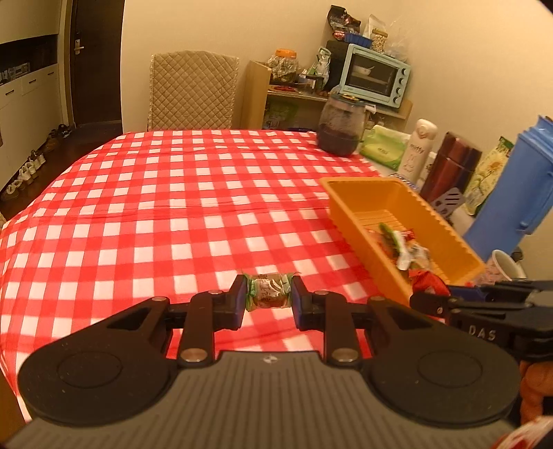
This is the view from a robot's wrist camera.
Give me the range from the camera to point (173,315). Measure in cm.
9.0 centimeters

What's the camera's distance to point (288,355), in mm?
61 millimeters

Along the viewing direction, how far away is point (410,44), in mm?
1118 millimeters

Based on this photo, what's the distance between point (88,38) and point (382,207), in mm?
3280 millimeters

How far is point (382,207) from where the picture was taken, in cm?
50.6 centimeters

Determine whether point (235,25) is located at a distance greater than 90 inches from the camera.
No

